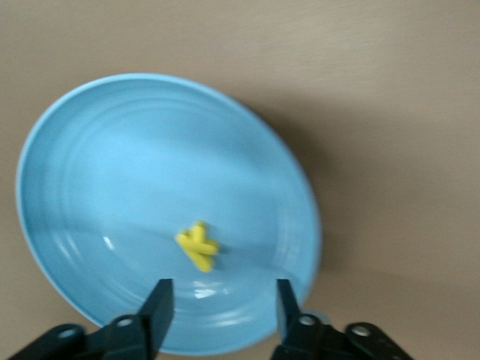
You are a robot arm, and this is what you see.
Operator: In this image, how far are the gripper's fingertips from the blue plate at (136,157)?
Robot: 4.0 inches
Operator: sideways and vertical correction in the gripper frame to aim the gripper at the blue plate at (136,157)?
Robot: 2.3 inches left / 3.0 inches up
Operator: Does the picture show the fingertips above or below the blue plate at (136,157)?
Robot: below
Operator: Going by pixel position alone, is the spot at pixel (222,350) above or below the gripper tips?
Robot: below
